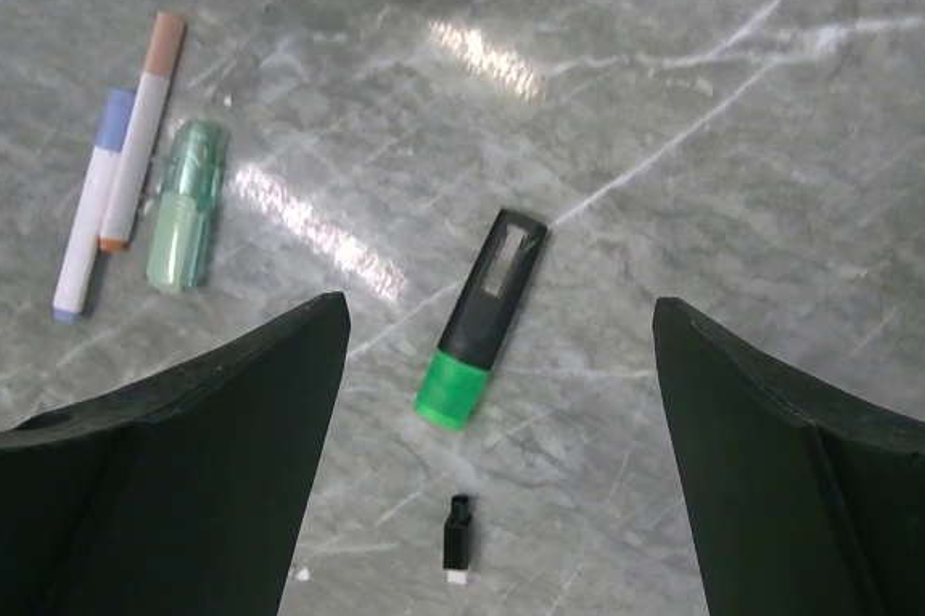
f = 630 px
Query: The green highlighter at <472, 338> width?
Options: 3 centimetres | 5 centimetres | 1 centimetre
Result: 3 centimetres
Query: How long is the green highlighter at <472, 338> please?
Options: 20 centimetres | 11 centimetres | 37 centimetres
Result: 11 centimetres
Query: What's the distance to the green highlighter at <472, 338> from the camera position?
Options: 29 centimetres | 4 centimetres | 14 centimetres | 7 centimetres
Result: 29 centimetres
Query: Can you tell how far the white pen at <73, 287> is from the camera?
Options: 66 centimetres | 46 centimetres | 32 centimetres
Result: 32 centimetres
